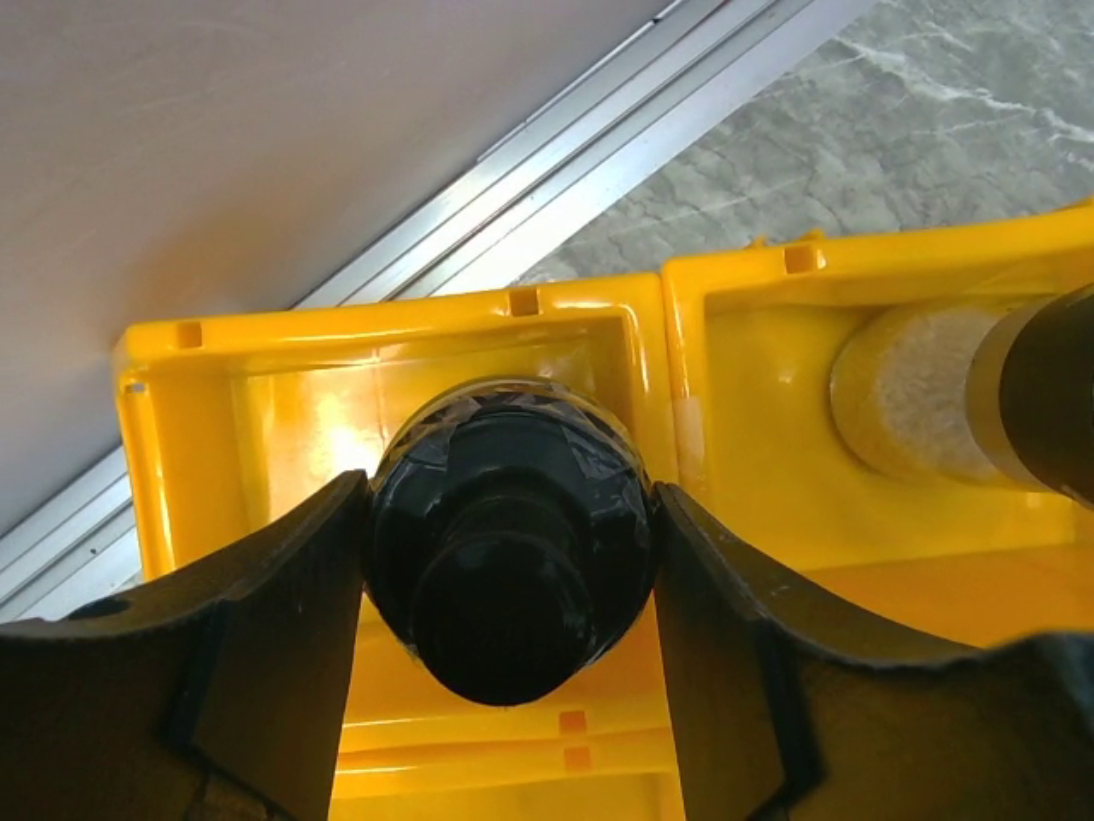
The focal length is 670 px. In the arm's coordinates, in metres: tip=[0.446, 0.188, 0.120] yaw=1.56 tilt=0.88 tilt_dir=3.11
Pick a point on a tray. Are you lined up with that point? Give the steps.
Tray: at (258, 428)
Spot straight below the gripper: (518, 494)
Error right in the image ≈ -0.101 m
Error up in the image ≈ 0.012 m
Image right, in the arm's axes = (cos(yaw), sin(yaw)) = (cos(1.56), sin(1.56)) = (0.011, 1.000)
Image up, in the arm's axes = (-sin(yaw), cos(yaw)) = (-1.000, 0.011)
Move = error right × image right + error up × image up = -0.101 × (0.011, 1.000) + 0.012 × (-1.000, 0.011) = (-0.013, -0.101) m
Target = tip + move = (0.446, 0.188) + (-0.013, -0.101) = (0.433, 0.087) m
Distance to move = √((-0.013)² + (-0.101)²) = 0.102 m
Lined up (within 0.02 m)? 0.102 ≥ 0.02, so no
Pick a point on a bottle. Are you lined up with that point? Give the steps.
Bottle: at (513, 548)
Spot straight below the gripper: (518, 494)
Error right in the image ≈ 0.001 m
Error up in the image ≈ -0.001 m
Image right, in the arm's axes = (cos(yaw), sin(yaw)) = (cos(1.56), sin(1.56)) = (0.011, 1.000)
Image up, in the arm's axes = (-sin(yaw), cos(yaw)) = (-1.000, 0.011)
Move = error right × image right + error up × image up = 0.001 × (0.011, 1.000) + (-0.001) × (-1.000, 0.011) = (0.001, 0.001) m
Target = tip + move = (0.446, 0.188) + (0.001, 0.001) = (0.447, 0.189) m
Distance to move = √(0.001² + 0.001²) = 0.001 m
Lined up (within 0.02 m)? 0.001 < 0.02, so yes
